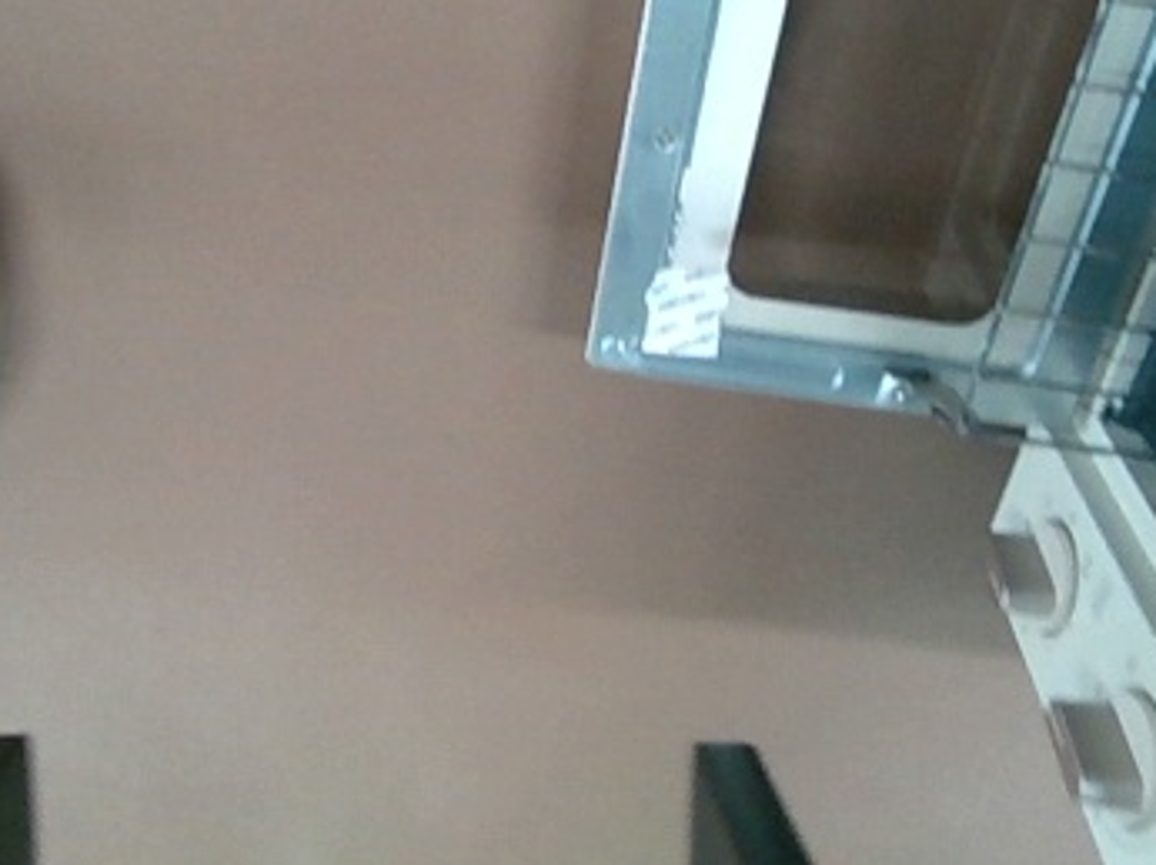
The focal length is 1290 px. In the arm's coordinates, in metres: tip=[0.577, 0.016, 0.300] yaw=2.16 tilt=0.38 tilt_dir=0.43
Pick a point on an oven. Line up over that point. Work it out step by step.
Oven: pixel (1070, 128)
Spot straight below the gripper: (495, 33)
Gap right in the image ≈ 0.172 m
Gap up in the image ≈ -0.015 m
Image right, in the arm's axes = (cos(yaw), sin(yaw)) = (cos(2.16), sin(2.16)) = (-0.556, 0.831)
Image up, in the arm's axes = (-sin(yaw), cos(yaw)) = (-0.831, -0.556)
Move = gap right × image right + gap up × image up = 0.172 × (-0.556, 0.831) + (-0.015) × (-0.831, -0.556) = (-0.083, 0.151) m
New position = tip + move = (0.577, 0.016) + (-0.083, 0.151) = (0.494, 0.167) m
Length of the move = √((-0.083)² + 0.151²) = 0.172 m
Lined up to begin with (within 0.02 m)? 0.172 ≥ 0.02, so no
